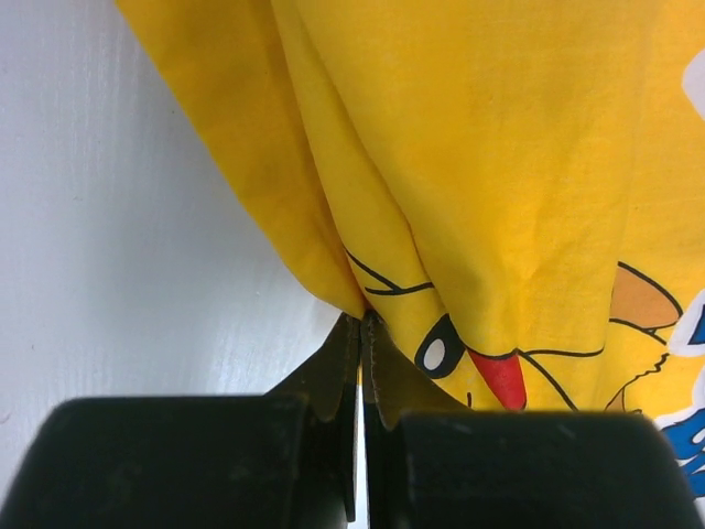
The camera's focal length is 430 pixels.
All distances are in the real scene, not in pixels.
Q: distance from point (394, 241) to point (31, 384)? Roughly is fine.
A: Approx. 15 cm
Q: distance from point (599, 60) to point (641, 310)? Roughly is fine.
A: Approx. 10 cm
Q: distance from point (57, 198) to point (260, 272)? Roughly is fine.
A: Approx. 6 cm
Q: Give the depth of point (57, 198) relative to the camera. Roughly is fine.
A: Approx. 13 cm
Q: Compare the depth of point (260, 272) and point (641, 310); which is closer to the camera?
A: Point (260, 272)
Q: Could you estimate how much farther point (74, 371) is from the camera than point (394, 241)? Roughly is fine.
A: Approx. 3 cm
